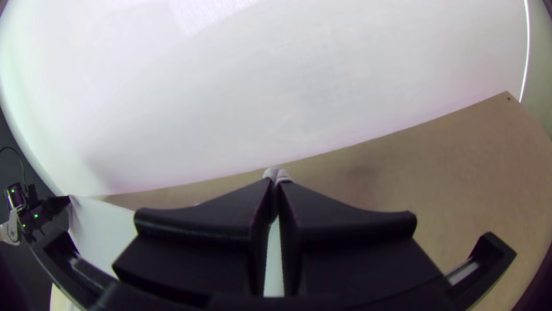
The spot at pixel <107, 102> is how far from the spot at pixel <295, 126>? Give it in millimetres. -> Approx. 291 mm.
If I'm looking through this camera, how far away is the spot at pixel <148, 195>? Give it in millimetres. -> Approx. 299 mm.
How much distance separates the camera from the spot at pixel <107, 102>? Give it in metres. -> Approx. 0.23 m.
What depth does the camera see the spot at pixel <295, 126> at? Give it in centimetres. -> Approx. 23 cm.
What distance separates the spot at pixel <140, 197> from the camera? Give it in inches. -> Approx. 12 in.
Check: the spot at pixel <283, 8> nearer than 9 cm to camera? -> No.
